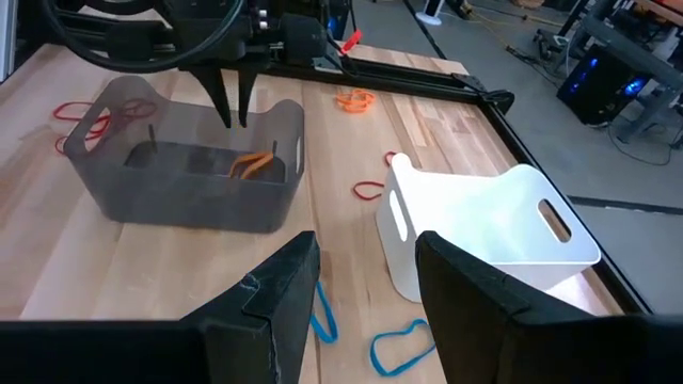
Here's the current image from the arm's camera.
Compared with the jaws, the dark smoky translucent plastic basket at x=153, y=171 is off to the left.
I need to move sideways to line up with the white basket at x=480, y=209, and the move is 17 centimetres right.
Along the gripper's pointing direction, the white basket at x=480, y=209 lies ahead of the fingertips by 32 centimetres.
